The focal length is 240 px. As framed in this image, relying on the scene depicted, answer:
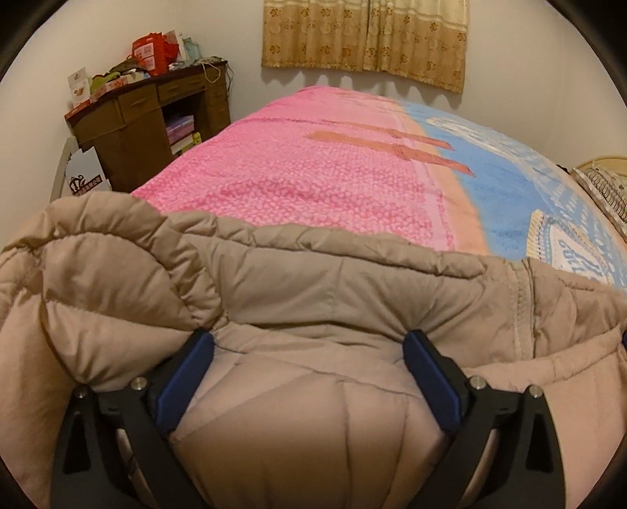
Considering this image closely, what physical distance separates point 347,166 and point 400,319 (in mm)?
205

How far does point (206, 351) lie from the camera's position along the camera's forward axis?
0.095 m

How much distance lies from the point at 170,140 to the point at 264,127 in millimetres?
1302

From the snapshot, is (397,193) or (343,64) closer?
(397,193)

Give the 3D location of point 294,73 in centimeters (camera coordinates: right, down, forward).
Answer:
(-9.2, -154.8, 142.6)

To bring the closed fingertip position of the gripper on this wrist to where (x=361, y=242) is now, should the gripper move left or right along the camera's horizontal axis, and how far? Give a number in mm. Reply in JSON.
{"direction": "right", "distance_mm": 30}

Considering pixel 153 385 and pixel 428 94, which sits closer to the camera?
pixel 153 385

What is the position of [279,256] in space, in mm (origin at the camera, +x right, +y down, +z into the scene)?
(-14, -6, 125)

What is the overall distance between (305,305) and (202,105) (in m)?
1.940

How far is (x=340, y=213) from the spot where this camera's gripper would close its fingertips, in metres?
0.105

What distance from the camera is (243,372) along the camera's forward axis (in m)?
0.091

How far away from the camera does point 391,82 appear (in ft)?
4.403

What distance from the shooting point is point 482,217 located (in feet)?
0.710

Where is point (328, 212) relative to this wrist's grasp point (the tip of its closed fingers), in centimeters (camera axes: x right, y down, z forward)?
(1.8, -8.1, 6.1)

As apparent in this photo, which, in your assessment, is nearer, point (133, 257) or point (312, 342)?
point (133, 257)

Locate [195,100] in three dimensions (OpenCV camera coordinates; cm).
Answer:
(-83.2, -127.2, 133.6)

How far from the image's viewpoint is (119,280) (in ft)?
0.240

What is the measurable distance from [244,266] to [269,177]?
0.145m

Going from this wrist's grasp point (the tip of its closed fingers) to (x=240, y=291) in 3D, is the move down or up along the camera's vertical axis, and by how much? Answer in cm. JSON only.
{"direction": "up", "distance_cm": 2.3}

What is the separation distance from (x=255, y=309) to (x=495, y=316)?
0.132 meters

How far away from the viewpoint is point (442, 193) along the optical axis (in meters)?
0.239

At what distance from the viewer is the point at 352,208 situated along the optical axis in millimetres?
198

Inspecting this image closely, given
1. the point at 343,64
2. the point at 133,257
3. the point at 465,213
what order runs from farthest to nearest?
the point at 343,64, the point at 465,213, the point at 133,257

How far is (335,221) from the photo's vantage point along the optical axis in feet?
0.606

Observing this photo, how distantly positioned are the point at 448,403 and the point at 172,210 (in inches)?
9.33

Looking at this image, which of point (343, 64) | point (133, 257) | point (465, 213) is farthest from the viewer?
point (343, 64)

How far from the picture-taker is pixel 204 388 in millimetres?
82
